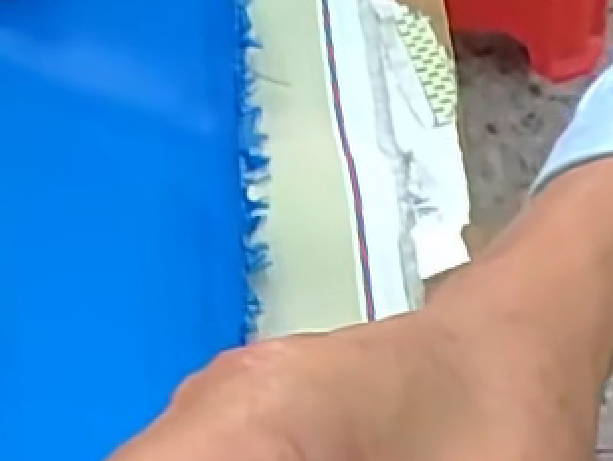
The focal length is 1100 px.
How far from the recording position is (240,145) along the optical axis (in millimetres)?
382

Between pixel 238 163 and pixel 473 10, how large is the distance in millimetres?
1006

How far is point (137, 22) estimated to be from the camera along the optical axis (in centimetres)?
43.6

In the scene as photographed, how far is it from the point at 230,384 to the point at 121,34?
0.865 ft

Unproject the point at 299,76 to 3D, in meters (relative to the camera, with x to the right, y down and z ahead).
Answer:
(-0.003, -0.057, 0.410)

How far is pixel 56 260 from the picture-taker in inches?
16.99

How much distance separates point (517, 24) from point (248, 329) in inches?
43.11

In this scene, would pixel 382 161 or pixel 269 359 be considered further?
pixel 382 161

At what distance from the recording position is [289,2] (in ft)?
1.401

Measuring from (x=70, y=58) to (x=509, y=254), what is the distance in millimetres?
222

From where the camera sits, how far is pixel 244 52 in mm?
411

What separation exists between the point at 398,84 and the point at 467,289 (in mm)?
185

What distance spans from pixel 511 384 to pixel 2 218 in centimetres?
27.2

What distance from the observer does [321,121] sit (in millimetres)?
402

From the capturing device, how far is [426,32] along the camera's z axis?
43.4 centimetres

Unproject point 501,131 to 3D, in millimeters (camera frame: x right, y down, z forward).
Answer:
(235, -120, 1365)

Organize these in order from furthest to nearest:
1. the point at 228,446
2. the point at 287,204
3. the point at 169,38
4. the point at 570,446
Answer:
the point at 169,38 > the point at 287,204 > the point at 570,446 > the point at 228,446

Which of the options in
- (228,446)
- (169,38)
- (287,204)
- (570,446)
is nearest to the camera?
(228,446)

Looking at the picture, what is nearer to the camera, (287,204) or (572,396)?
(572,396)

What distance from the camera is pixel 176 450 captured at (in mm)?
185

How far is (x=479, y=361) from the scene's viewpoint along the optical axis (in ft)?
0.729

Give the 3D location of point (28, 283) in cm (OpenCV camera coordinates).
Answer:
(-11.1, 2.1, 43.5)
